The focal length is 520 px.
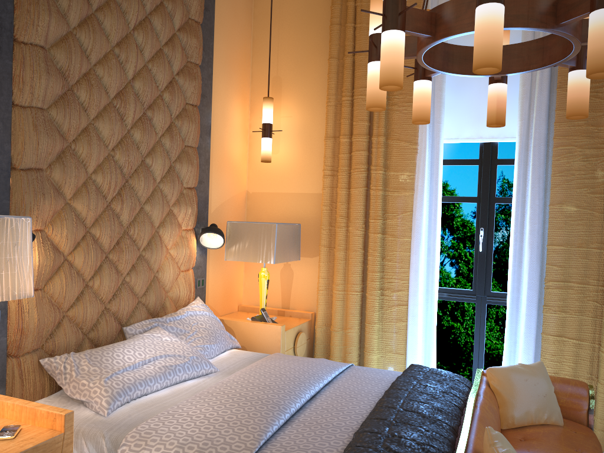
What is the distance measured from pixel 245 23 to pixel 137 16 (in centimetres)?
157

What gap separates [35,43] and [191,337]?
1.86 meters

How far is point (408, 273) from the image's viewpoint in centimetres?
399

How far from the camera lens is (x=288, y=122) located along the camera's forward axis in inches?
177

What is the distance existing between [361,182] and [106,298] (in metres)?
2.04

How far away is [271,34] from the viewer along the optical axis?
4542mm

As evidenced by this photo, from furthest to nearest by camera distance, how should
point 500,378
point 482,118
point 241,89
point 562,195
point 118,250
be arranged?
point 241,89 > point 482,118 > point 562,195 > point 118,250 > point 500,378

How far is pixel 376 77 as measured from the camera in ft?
7.35

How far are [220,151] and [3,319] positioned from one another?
2.21 metres

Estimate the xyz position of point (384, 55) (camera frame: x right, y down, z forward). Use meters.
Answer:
(0.30, -0.66, 1.89)

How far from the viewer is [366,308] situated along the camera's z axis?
4.05 metres

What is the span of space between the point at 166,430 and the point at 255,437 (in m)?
0.39

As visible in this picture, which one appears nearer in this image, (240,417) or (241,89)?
(240,417)

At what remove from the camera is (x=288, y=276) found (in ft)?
14.8

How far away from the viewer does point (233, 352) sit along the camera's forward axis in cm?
360

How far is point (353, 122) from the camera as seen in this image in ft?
13.3

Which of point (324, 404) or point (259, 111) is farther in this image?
point (259, 111)

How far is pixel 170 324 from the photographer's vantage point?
3.32 m

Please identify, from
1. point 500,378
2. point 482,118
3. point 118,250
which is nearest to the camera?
point 500,378

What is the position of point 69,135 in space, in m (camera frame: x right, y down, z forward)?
(-1.19, -0.52, 2.68)

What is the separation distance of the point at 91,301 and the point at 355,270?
1.98 meters

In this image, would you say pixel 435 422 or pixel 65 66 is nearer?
pixel 435 422

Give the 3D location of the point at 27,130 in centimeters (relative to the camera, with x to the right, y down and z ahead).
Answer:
(-128, -50, 244)
